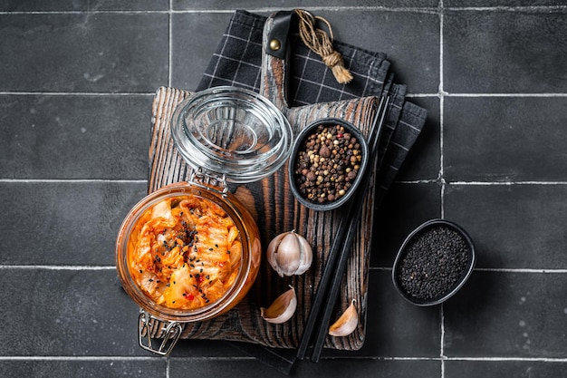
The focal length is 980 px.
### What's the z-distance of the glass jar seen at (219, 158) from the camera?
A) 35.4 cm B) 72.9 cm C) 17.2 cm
B

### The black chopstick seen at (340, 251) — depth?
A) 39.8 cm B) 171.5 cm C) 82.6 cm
C

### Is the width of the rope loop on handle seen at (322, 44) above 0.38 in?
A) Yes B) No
A

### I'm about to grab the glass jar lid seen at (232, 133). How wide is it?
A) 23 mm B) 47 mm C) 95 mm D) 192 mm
C

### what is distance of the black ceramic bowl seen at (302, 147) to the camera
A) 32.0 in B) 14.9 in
A

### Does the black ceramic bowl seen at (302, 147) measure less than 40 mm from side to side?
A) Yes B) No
B

